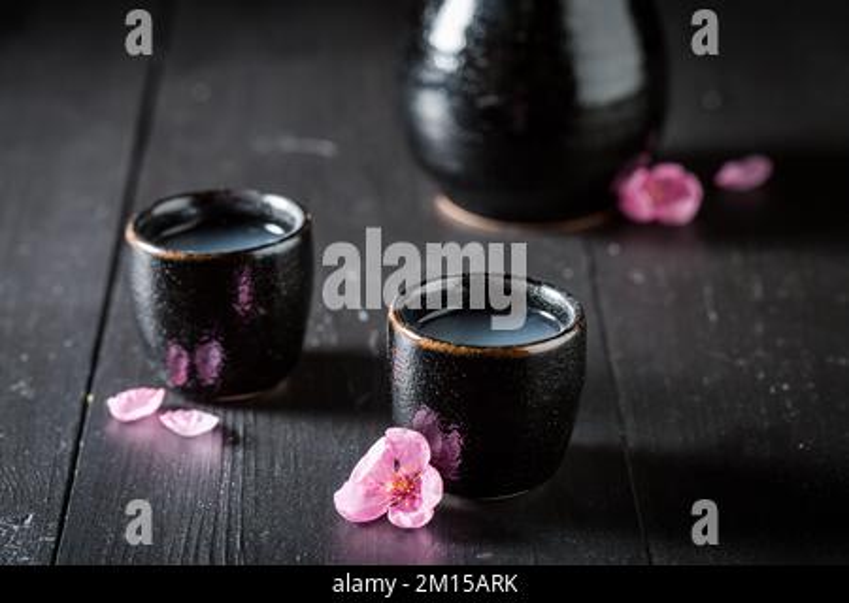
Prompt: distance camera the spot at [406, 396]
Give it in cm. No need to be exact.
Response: 62 centimeters

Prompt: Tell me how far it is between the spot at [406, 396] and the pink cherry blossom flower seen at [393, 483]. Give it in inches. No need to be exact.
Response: 1 inch

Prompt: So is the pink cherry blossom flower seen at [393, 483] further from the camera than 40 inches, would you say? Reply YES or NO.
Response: NO

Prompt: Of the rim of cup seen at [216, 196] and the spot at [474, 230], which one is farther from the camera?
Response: the spot at [474, 230]

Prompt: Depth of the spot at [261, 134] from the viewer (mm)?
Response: 879 millimeters

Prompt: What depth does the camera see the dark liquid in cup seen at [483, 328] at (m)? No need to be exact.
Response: 0.63 meters

